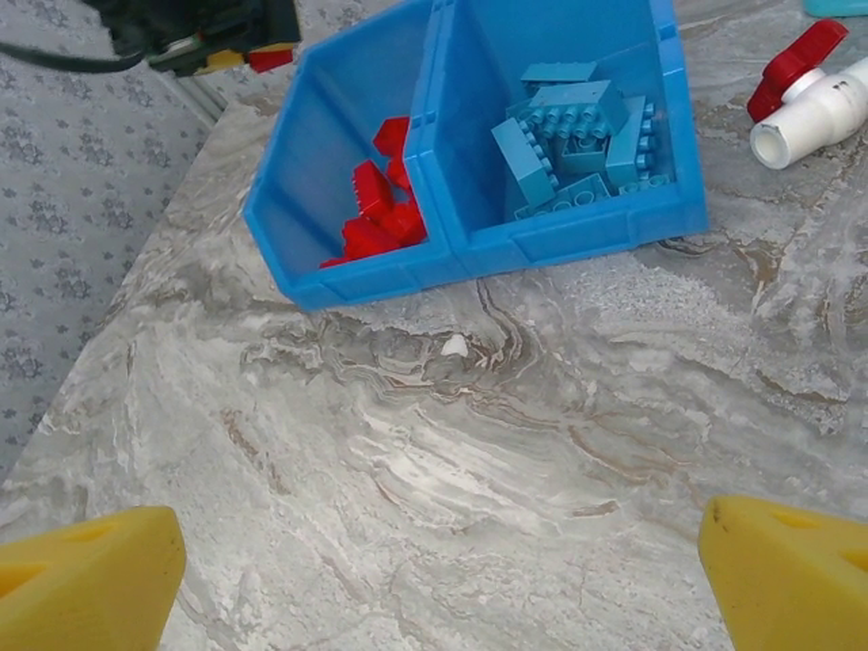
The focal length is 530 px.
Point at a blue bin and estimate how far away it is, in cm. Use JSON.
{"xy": [490, 40], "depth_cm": 44.8}
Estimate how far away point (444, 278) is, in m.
0.38
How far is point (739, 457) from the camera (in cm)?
26.5
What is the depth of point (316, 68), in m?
0.49
